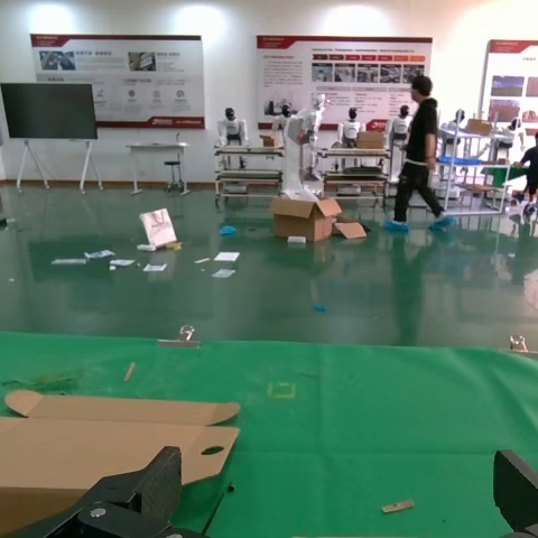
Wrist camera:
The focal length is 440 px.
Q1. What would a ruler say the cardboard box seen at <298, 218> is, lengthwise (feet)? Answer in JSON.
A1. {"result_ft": 2.1}

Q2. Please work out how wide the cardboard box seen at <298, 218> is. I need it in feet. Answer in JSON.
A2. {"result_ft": 1.2}

